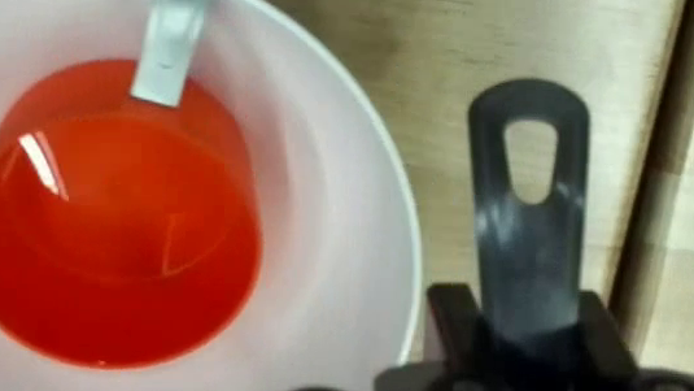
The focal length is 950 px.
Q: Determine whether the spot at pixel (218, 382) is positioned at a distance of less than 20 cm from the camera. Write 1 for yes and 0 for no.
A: 0
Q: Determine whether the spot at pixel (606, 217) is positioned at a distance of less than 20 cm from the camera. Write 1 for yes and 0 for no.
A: 0
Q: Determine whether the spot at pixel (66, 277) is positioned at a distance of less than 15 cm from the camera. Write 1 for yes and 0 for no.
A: 0
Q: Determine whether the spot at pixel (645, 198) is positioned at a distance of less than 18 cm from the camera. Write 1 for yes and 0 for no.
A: 0
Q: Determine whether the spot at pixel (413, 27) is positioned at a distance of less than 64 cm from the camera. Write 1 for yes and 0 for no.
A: 1
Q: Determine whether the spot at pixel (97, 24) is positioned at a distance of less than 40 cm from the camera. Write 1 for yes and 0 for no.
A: 1
